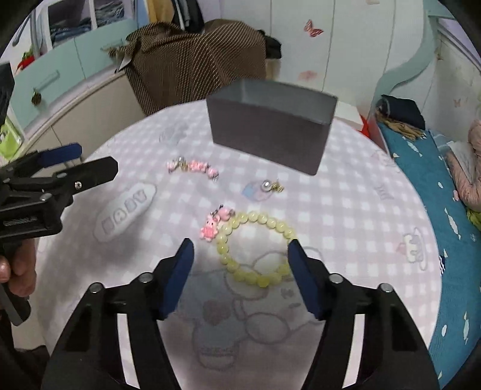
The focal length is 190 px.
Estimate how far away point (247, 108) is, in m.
0.176
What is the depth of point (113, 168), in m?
0.113
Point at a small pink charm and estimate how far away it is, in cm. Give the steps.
Location: (209, 230)
Edge pixels: (205, 239), (217, 215)
Size in pixels = √((217 − 205)² + (239 − 215)²) = 27 px
Real size ≈ 2.5 cm
Depth = focal length × real size / size in pixels = 190 × 2.5 / 27 = 17.6 cm
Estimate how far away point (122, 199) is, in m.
0.193
